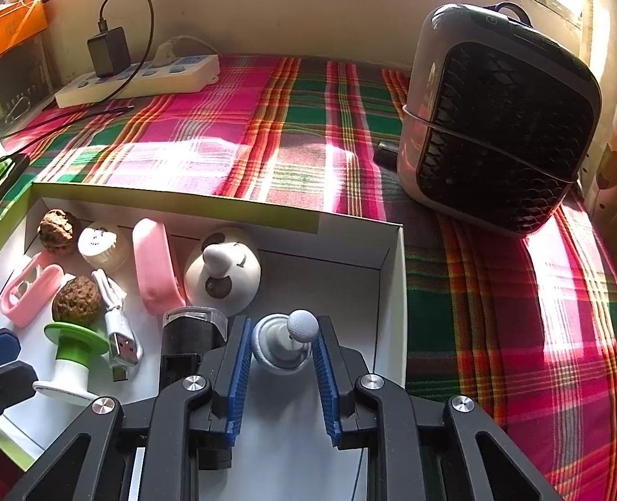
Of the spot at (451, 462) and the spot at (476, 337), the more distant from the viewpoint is the spot at (476, 337).
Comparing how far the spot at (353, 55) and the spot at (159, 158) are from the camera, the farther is the spot at (353, 55).
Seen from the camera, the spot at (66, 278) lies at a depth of 14 cm.
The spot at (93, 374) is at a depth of 11 cm.
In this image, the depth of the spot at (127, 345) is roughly 11 cm.
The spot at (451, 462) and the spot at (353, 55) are 46 cm apart.
